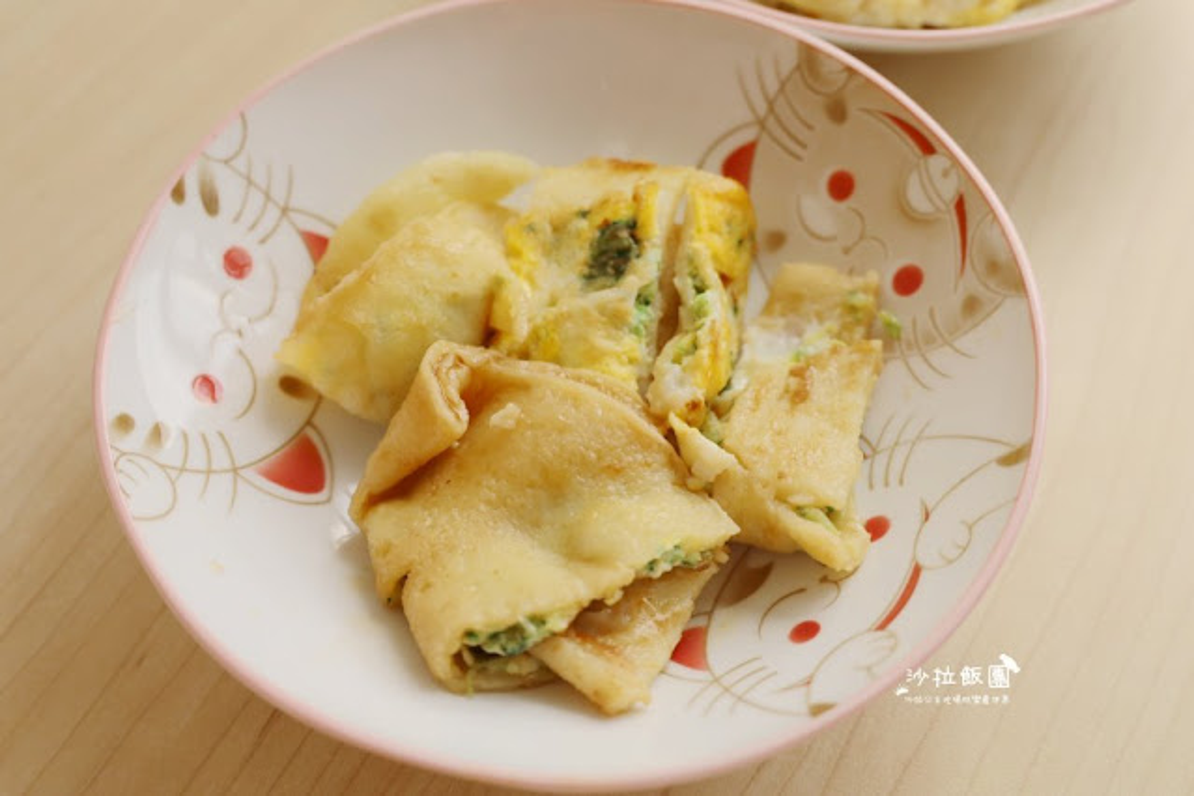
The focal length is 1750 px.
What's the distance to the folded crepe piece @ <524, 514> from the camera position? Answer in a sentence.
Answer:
Measured from the camera, the folded crepe piece @ <524, 514> is 301 mm away.
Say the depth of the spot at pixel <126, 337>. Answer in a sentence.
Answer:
The distance between the lens and the spot at pixel <126, 337> is 313 mm.
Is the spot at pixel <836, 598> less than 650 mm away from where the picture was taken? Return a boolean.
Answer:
True
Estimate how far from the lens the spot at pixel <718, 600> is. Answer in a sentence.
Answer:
Seen from the camera, the spot at pixel <718, 600> lies at a depth of 308 mm.
